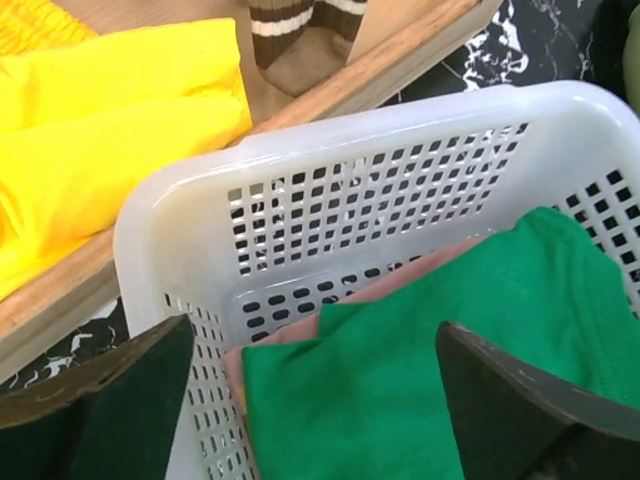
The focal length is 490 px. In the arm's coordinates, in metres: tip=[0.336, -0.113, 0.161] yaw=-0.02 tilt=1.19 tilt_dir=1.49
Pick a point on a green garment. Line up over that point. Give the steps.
Green garment: at (355, 448)
Spot straight below the gripper: (289, 369)
Gap right in the image ≈ 0.029 m
Gap up in the image ≈ -0.034 m
Image right, in the arm's axes = (cos(yaw), sin(yaw)) = (cos(-0.02), sin(-0.02)) = (1.000, -0.020)
Image up, in the arm's axes = (-sin(yaw), cos(yaw)) = (0.020, 1.000)
Move = gap right × image right + gap up × image up = 0.029 × (1.000, -0.020) + (-0.034) × (0.020, 1.000) = (0.028, -0.035) m
New position = tip + move = (0.336, -0.113) + (0.028, -0.035) = (0.364, -0.148) m
Distance to move = √(0.028² + (-0.035)²) = 0.045 m
Lined up before the move (within 0.02 m)? 0.045 ≥ 0.02, so no
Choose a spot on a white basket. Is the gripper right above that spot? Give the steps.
White basket: at (247, 234)
Spot straight below the gripper: (289, 369)
Gap right in the image ≈ -0.024 m
Gap up in the image ≈ 0.069 m
Image right, in the arm's axes = (cos(yaw), sin(yaw)) = (cos(-0.02), sin(-0.02)) = (1.000, -0.020)
Image up, in the arm's axes = (-sin(yaw), cos(yaw)) = (0.020, 1.000)
Move = gap right × image right + gap up × image up = -0.024 × (1.000, -0.020) + 0.069 × (0.020, 1.000) = (-0.023, 0.069) m
New position = tip + move = (0.336, -0.113) + (-0.023, 0.069) = (0.313, -0.044) m
Distance to move = √((-0.023)² + 0.069²) = 0.073 m
Lined up (within 0.02 m)? 0.073 ≥ 0.02, so no
